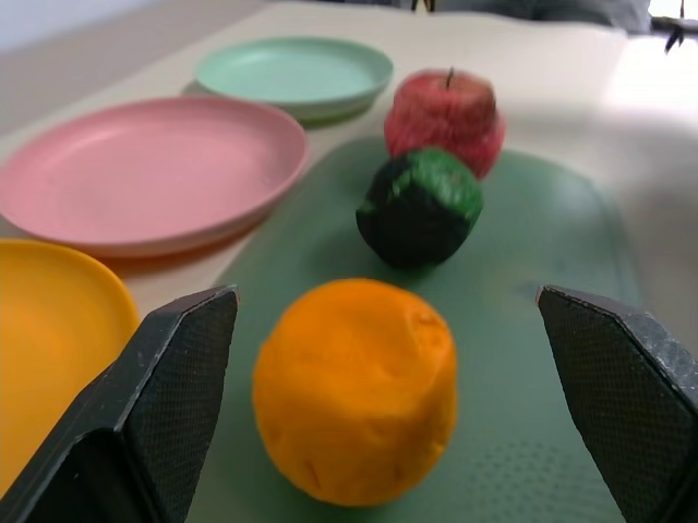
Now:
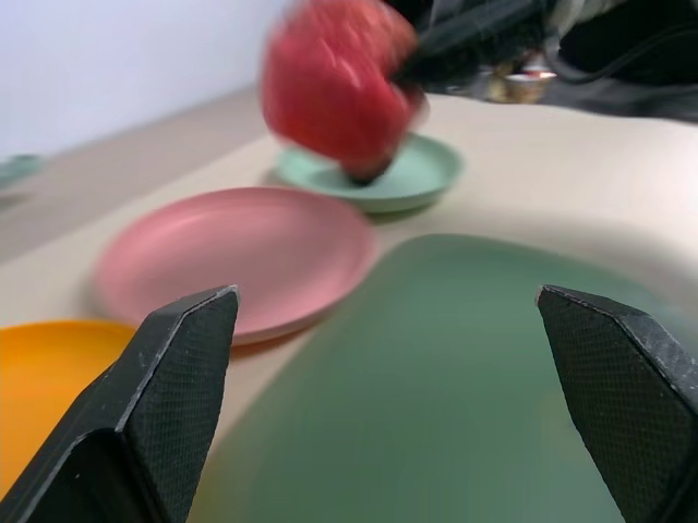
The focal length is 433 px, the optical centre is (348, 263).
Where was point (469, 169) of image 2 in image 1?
[400, 73]
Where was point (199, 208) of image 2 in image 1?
[109, 121]
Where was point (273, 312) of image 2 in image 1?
[208, 217]
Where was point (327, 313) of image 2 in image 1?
[267, 214]
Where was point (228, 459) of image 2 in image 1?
hidden
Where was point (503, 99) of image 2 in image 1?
[428, 9]
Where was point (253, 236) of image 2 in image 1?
[176, 147]
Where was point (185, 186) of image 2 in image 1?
[90, 103]
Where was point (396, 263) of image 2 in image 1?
[334, 163]
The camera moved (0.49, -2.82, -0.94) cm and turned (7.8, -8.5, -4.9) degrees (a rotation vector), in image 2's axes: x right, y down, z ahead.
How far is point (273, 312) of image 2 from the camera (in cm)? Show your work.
In image 1: (208, 217)
Lens distortion: small
Without the rotation = (208, 217) rotated by (-7.8, 8.5, 4.9) degrees = (279, 268)
Parallax in y = 268 − 312 = -44 px
Pixels from centre = 268 − 263 = 5 px
Depth = (focal length × move down − pixels from centre × move ahead) / parallax = (433 × (-2.82) − 5 × (-0.94)) / (-44) = (-1221.06 − (-4.7)) / (-44) = -1216.36 / (-44) = 27.6 cm
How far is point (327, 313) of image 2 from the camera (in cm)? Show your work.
In image 1: (267, 214)
Lens distortion: small
Without the rotation = (267, 214) rotated by (-7.8, 8.5, 4.9) degrees = (334, 270)
Parallax in y = 270 − 313 = -43 px
Pixels from centre = 270 − 263 = 7 px
Depth = (focal length × move down − pixels from centre × move ahead) / parallax = (433 × (-2.82) − 7 × (-0.94)) / (-43) = (-1221.06 − (-6.58)) / (-43) = -1214.48 / (-43) = 28.2 cm
